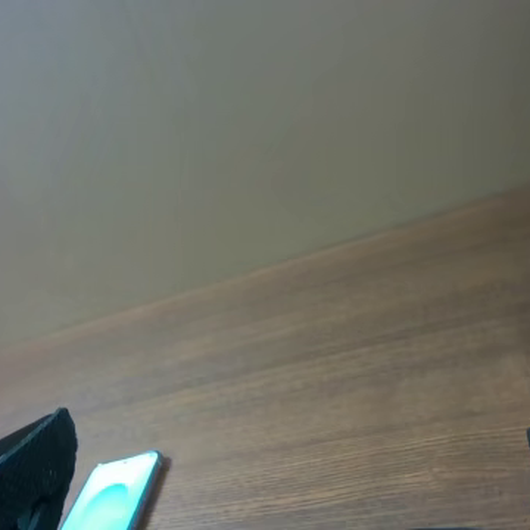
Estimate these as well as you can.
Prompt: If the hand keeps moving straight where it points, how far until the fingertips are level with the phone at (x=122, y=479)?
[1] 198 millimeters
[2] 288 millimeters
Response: [1]

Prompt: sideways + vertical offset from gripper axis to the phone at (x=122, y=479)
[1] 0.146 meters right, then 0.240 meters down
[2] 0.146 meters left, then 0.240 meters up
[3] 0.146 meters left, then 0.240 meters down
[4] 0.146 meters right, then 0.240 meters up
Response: [3]

